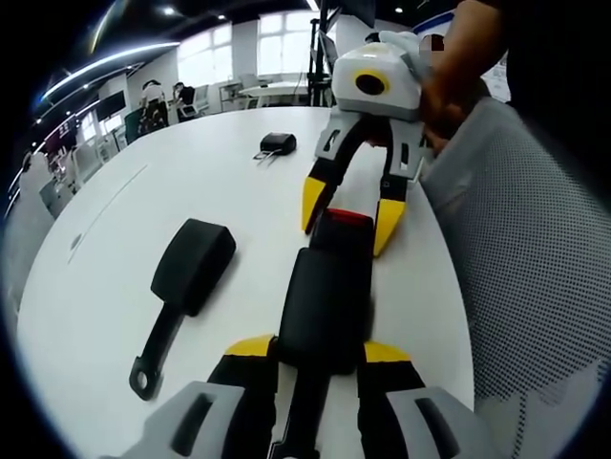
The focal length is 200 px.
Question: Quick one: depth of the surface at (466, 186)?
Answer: 18.4 cm

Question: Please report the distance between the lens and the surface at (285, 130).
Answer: 38.2 cm

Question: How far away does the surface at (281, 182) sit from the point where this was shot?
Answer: 24.1 cm

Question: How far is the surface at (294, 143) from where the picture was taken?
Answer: 30.3 cm

